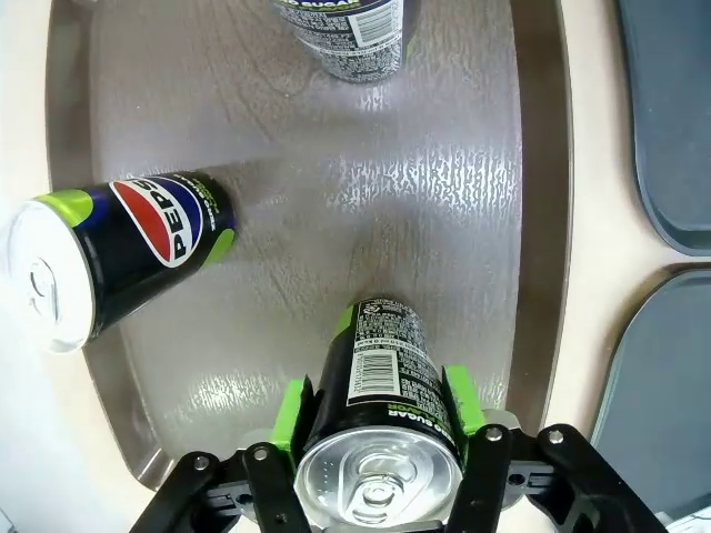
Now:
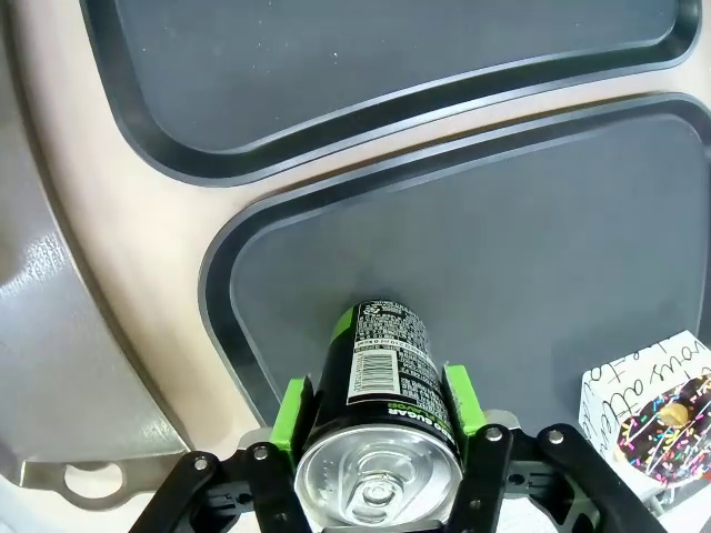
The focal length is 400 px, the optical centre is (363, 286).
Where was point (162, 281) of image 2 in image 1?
[580, 311]
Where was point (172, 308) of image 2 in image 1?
[572, 337]
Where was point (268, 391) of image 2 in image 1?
[596, 424]
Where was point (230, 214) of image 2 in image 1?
[653, 276]
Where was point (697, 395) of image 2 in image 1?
out of view
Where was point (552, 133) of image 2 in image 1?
out of view
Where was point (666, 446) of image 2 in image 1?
out of view
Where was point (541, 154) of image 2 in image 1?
out of view
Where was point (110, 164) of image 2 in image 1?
[590, 192]
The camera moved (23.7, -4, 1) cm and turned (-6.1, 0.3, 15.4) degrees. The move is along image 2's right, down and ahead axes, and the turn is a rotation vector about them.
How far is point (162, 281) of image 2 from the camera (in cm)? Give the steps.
In image 1: (580, 311)
Lens distortion: too large to triangulate
Estimated depth ≈ 20.5 cm
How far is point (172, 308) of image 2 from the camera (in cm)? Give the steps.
In image 1: (572, 337)
Lens distortion: too large to triangulate
Estimated depth ≈ 21.2 cm
